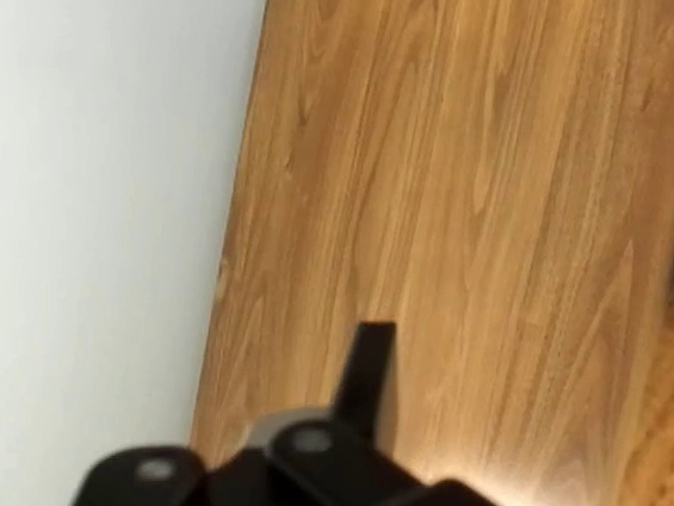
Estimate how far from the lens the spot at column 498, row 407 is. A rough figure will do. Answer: Roughly 63 cm
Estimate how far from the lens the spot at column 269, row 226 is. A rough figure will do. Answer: Roughly 87 cm
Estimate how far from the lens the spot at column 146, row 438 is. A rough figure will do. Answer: Roughly 96 cm
